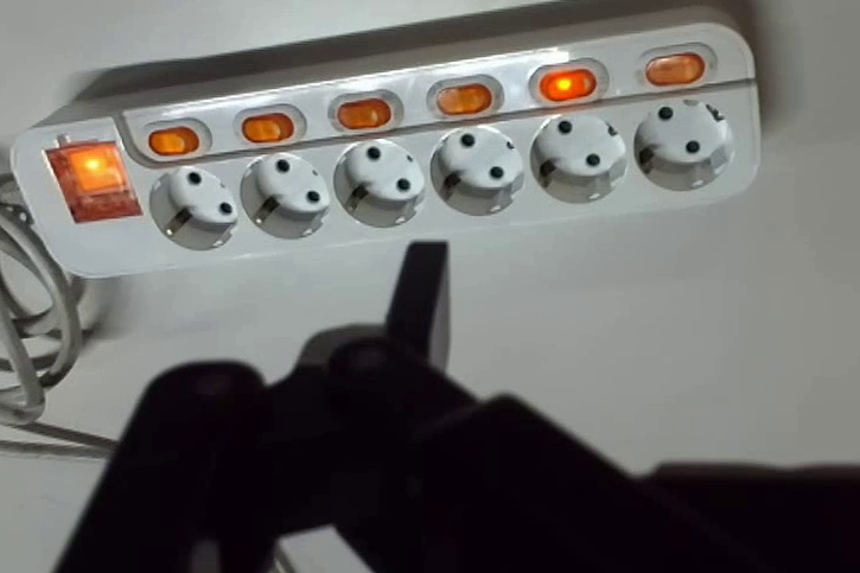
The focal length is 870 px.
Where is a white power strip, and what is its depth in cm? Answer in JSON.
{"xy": [424, 129], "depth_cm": 35.2}
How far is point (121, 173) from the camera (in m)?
0.371
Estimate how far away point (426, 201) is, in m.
0.367
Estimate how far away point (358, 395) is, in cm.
10.8
